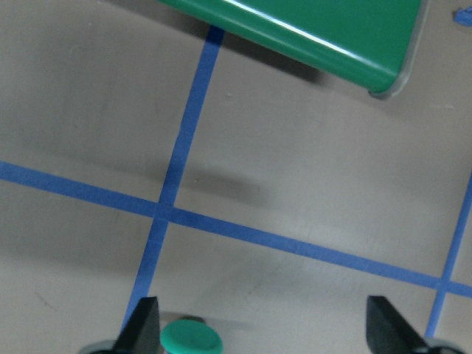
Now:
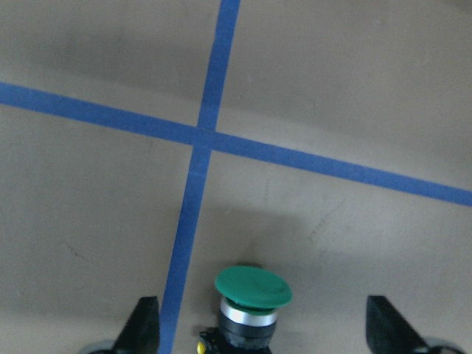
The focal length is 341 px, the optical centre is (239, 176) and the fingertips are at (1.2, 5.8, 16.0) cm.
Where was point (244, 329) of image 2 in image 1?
out of view
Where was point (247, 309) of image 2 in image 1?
out of view
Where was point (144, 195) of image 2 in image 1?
[108, 256]
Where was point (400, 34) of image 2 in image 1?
[336, 133]
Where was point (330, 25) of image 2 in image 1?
[276, 125]
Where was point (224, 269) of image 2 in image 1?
[170, 323]
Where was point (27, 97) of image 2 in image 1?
[17, 173]
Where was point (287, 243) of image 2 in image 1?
[227, 301]
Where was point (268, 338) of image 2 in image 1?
out of view
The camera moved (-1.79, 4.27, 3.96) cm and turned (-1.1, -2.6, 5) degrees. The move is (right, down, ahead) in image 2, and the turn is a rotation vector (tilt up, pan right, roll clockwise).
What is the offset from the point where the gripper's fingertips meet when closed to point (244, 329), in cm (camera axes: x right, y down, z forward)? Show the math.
Match in image 1: out of view, so can't triangulate
Estimated depth ≈ 15.9 cm
Right of the camera = (x - centre x) × depth / focal length = (244 - 239) × 15.9 / 341 = 0.2 cm
Down from the camera = (y - centre y) × depth / focal length = (329 - 176) × 15.9 / 341 = 7.1 cm
Offset = (right, down, depth) - fingertips = (0.2, 7.1, 15.9) - (1.2, 5.8, 16.0) = (-1.0, 1.3, -0.1) cm
Would the fingertips close on that exact spot? maybe
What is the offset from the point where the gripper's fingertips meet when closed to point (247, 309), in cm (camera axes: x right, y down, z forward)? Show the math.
Match in image 1: out of view, so can't triangulate
Estimated depth ≈ 15.9 cm
Right of the camera = (x - centre x) × depth / focal length = (247 - 239) × 15.9 / 341 = 0.4 cm
Down from the camera = (y - centre y) × depth / focal length = (309 - 176) × 15.9 / 341 = 6.2 cm
Offset = (right, down, depth) - fingertips = (0.4, 6.2, 15.9) - (1.2, 5.8, 16.0) = (-0.8, 0.4, -0.1) cm
Would the fingertips close on that exact spot? yes
